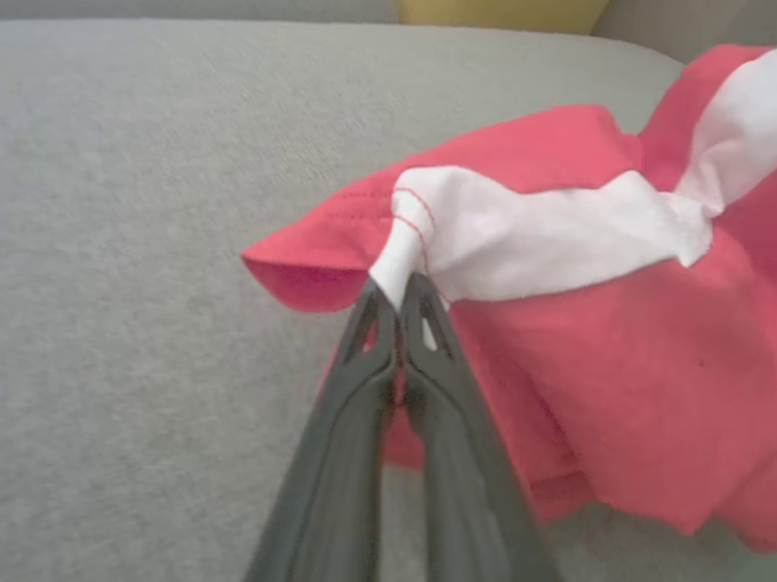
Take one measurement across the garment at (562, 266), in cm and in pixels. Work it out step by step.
Real size ≈ 12.1 cm
Edges: (512, 121), (647, 514)
Apparent size = √((647 − 512)² + (514 − 121)²) = 416 px
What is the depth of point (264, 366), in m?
0.159
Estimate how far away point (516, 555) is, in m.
0.053
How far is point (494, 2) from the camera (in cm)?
61.2
